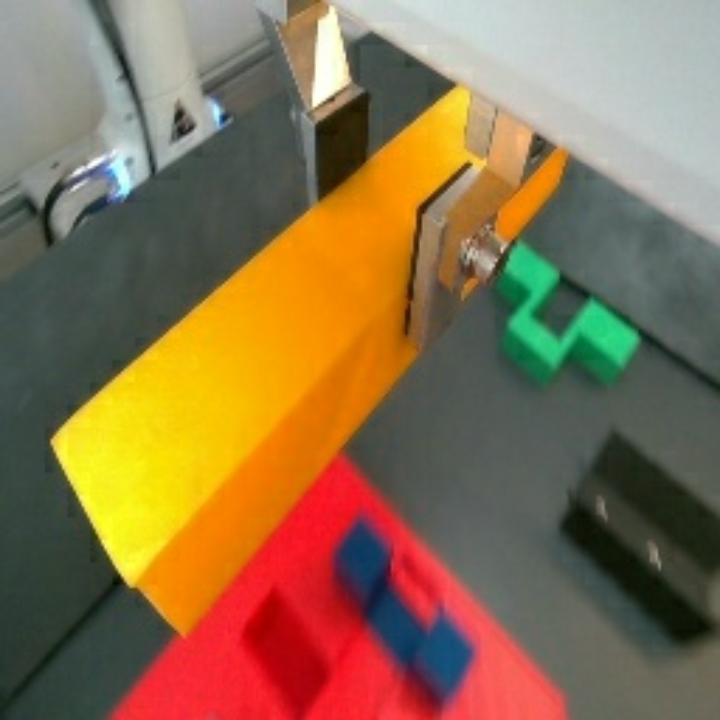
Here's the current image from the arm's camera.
Depth estimate for pixel column 299, row 327, please. In cm, please.
Roughly 12.7 centimeters
What is the distance between pixel column 209, row 215 and pixel column 341, row 271, measured point to point in cm?
Roughly 33.3 centimeters
I want the one farther from the camera, pixel column 178, row 369 or pixel column 552, row 409.
Pixel column 552, row 409
Work out which of pixel column 209, row 215 and pixel column 341, row 271 is closer to the camera.
Pixel column 341, row 271
For the log: distance between pixel column 288, row 428 and pixel column 296, row 167 in cm?
Roughly 40.5 centimeters
is pixel column 288, row 428 more distant from the lens than pixel column 296, row 167
No
How far is pixel column 552, row 409 from pixel column 178, row 369 in cm?
Roughly 45.2 centimeters
